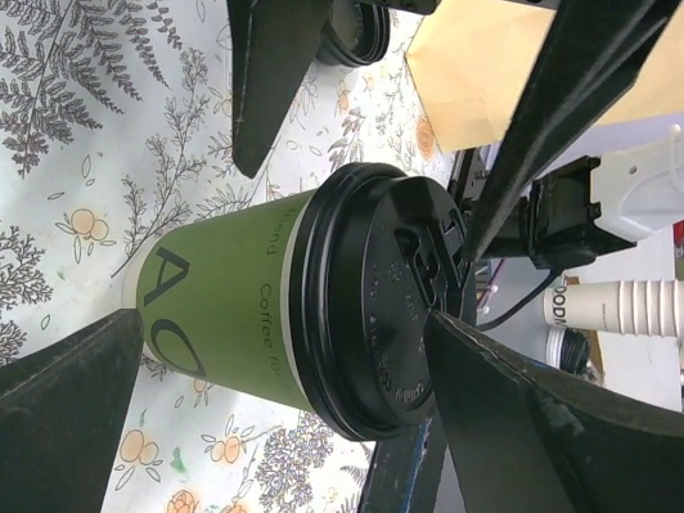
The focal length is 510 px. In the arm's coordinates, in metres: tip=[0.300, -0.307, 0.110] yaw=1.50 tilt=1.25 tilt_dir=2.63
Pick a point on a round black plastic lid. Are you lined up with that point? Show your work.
Round black plastic lid: pixel (379, 238)
Where the gripper would land if lowered vertically: (283, 322)
Gap right in the image ≈ 0.005 m
Gap up in the image ≈ 0.022 m
Image right, in the arm's axes = (cos(yaw), sin(yaw)) = (cos(1.50), sin(1.50)) = (0.071, 0.997)
Image up, in the arm's axes = (-sin(yaw), cos(yaw)) = (-0.997, 0.071)
Move = gap right · image right + gap up · image up = 0.005 · (0.071, 0.997) + 0.022 · (-0.997, 0.071) = (-0.022, 0.007) m
Target = tip + move = (0.300, -0.307) + (-0.022, 0.007) = (0.278, -0.300) m
Length of the move = √((-0.022)² + 0.007²) = 0.023 m
Lined up (within 0.02 m)? 0.023 ≥ 0.02, so no
